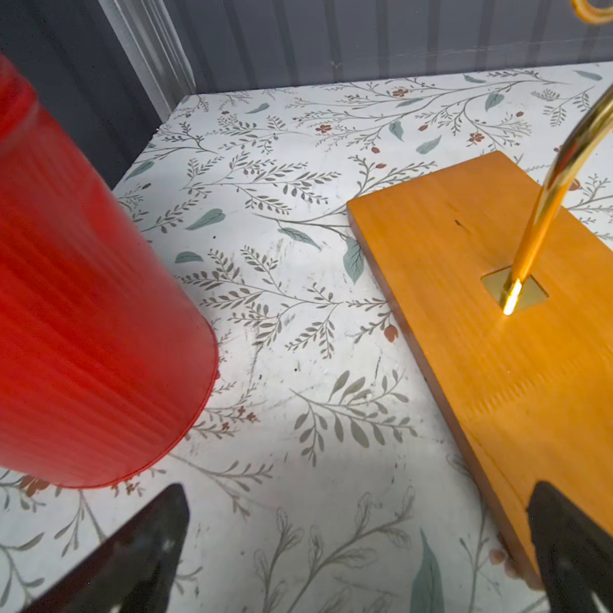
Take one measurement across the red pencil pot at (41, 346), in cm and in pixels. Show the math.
Physical size: about 13.5 cm
Edges: (41, 109), (41, 478)
Apparent size = 478 - 109 = 369 px
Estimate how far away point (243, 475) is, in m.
0.16
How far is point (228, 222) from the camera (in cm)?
27.3
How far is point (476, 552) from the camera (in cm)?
13.7
